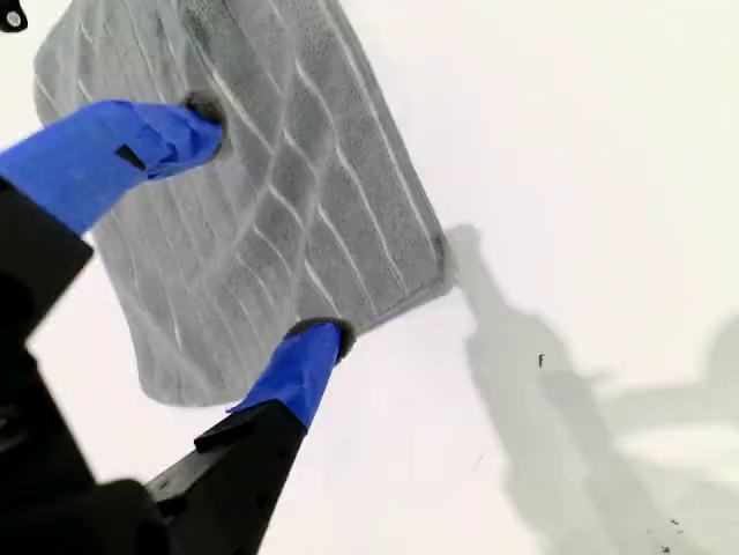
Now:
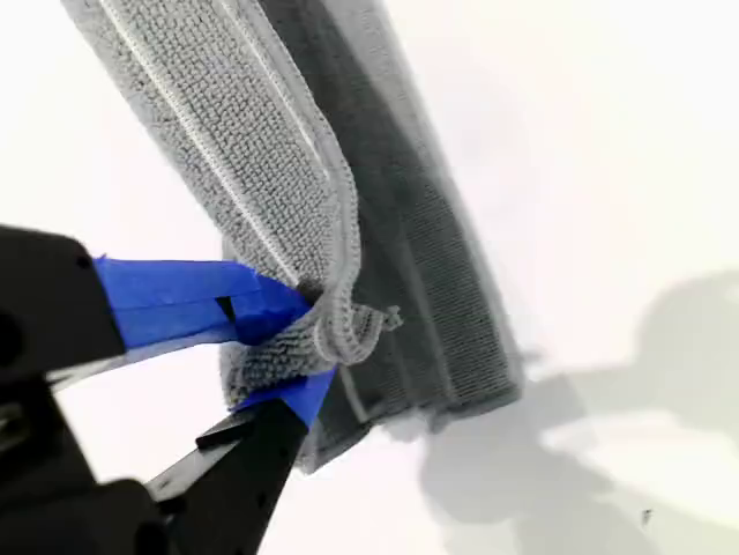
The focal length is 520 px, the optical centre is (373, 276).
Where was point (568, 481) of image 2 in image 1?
[494, 349]
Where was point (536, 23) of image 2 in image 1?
out of view
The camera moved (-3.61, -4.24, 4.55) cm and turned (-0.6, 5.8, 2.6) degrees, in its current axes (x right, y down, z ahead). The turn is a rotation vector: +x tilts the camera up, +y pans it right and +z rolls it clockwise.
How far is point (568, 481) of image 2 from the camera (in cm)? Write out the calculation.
In image 1: (494, 349)
Lens distortion: small
Without the rotation = (494, 349) rotated by (0.6, -5.8, -2.6) degrees = (442, 338)
Shift in y = 338 - 481 = -143 px
Pixels from centre = 338 - 276 = 62 px
Depth = (focal length * move down - pixels from centre * move ahead) / shift = (520 * (-4.24) - 62 * 4.55) / (-143) = (-2204.8 - 282.1) / (-143) = -2486.9 / (-143) = 17.4 cm
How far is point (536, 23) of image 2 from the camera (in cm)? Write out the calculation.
In image 1: out of view, so can't triangulate
Depth by eye: about 17.2 cm
